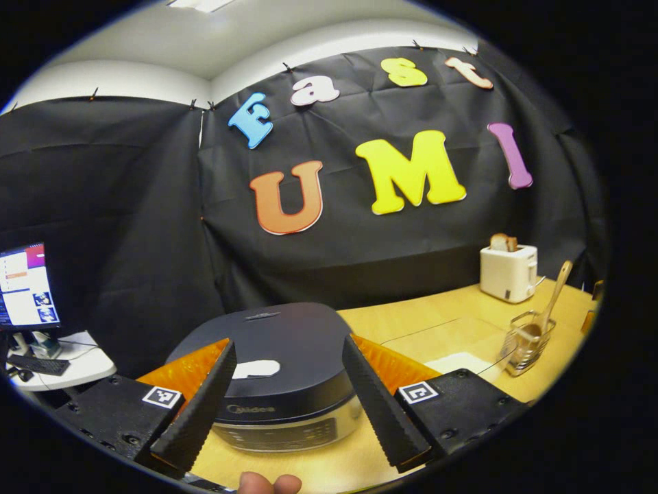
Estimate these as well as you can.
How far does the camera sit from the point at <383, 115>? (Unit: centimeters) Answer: 63.9 cm
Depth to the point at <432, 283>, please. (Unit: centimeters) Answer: 69.1 cm
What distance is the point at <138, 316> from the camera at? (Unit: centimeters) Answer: 54.9 cm
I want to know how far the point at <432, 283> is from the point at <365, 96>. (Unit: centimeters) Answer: 82.0 cm
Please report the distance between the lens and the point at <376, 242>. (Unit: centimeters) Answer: 70.2 cm
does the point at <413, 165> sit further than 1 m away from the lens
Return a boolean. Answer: false
